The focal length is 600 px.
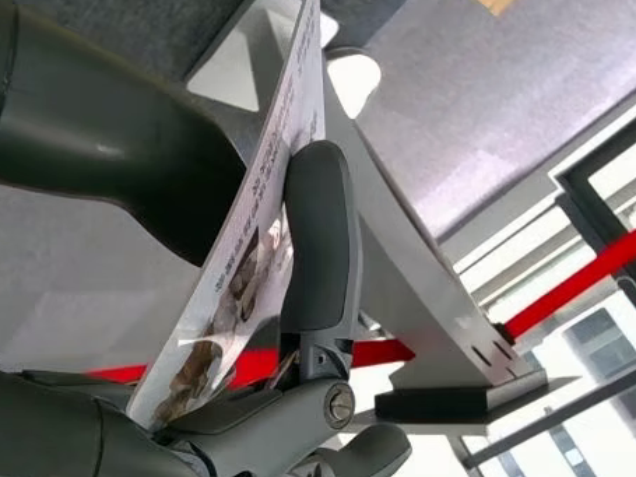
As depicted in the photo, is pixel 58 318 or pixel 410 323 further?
pixel 58 318

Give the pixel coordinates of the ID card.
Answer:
(252, 246)

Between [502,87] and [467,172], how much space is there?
0.557m

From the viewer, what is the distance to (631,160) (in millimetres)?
3187

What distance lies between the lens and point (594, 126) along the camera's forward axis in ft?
9.731

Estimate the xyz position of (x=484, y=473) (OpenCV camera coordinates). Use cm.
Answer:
(95.9, 135.9, 342.2)

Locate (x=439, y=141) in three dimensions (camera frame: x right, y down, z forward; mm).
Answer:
(465, -366, 2371)

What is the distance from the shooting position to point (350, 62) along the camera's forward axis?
1681mm

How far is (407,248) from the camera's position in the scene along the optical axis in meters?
1.225

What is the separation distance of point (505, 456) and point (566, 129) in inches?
71.04

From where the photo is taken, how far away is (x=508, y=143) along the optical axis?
8.843ft

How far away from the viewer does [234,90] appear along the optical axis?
1520 millimetres

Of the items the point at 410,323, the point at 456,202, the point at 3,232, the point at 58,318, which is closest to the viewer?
the point at 410,323

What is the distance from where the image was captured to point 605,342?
3.132 m

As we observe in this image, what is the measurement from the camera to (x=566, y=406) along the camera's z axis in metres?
3.217

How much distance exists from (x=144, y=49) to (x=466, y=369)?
0.952 m

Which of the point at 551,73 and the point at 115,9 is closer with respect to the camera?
the point at 115,9

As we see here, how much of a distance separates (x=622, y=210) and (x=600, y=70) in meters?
1.000
